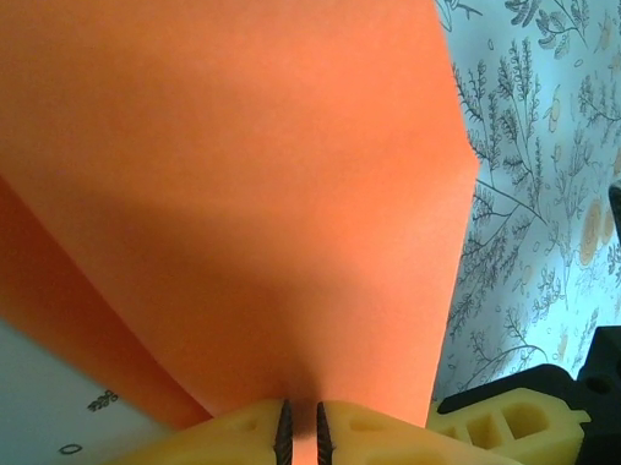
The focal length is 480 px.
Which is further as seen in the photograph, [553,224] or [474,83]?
[553,224]

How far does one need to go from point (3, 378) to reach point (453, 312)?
0.133 m

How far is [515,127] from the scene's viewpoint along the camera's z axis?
0.568ft

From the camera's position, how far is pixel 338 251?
0.099 m

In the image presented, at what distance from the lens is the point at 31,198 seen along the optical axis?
6.1 cm

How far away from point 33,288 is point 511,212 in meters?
0.166

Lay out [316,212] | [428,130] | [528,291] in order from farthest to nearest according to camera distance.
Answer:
[528,291] → [428,130] → [316,212]

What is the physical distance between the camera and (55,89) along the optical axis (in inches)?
2.32

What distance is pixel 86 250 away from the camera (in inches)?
2.61

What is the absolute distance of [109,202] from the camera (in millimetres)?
66

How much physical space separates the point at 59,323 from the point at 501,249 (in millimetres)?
158

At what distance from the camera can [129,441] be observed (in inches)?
3.07

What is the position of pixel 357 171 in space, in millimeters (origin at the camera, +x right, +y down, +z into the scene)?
(10, -13, 101)

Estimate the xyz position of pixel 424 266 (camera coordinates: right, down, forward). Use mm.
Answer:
(30, 9, 127)

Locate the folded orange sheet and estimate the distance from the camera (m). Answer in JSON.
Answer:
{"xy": [243, 173], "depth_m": 0.080}

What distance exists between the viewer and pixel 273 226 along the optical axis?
8.6 centimetres
